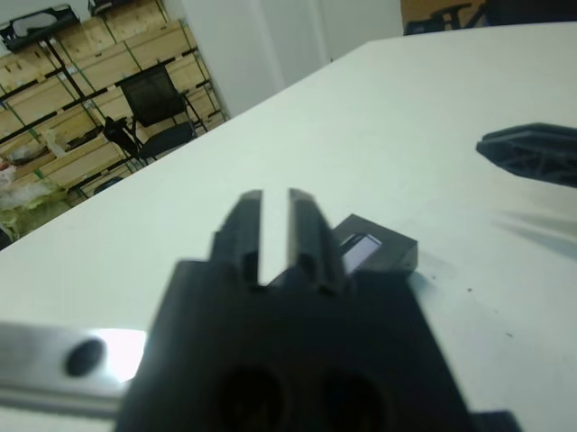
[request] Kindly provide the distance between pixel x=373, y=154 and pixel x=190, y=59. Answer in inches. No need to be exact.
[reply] 104 inches
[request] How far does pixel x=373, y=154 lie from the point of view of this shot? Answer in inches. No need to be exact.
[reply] 12 inches
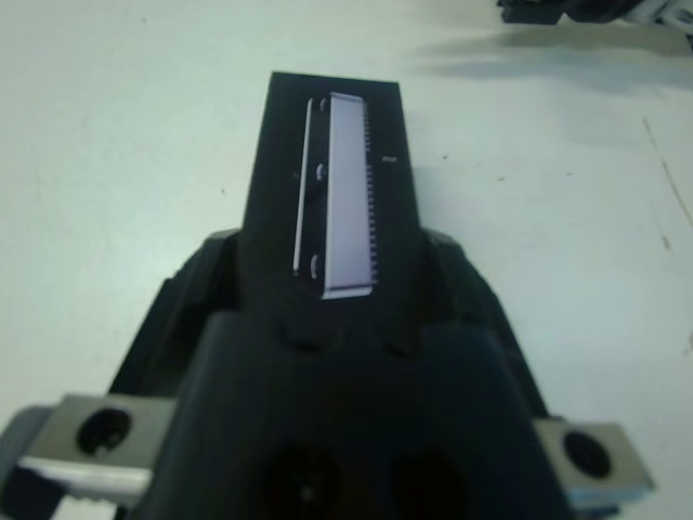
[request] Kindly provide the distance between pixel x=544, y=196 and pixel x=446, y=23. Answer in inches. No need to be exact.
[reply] 5 inches
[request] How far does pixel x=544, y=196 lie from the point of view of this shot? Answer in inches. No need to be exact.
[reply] 7 inches
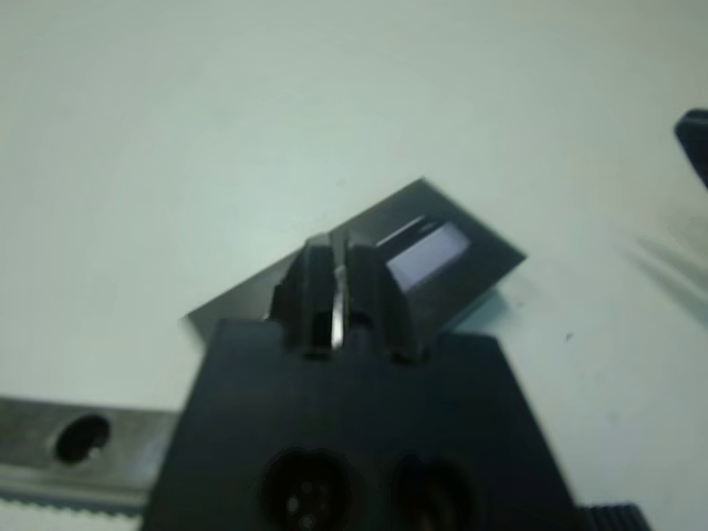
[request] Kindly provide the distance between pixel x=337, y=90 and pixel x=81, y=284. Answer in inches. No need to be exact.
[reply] 7 inches
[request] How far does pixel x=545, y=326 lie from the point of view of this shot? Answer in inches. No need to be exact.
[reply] 5 inches
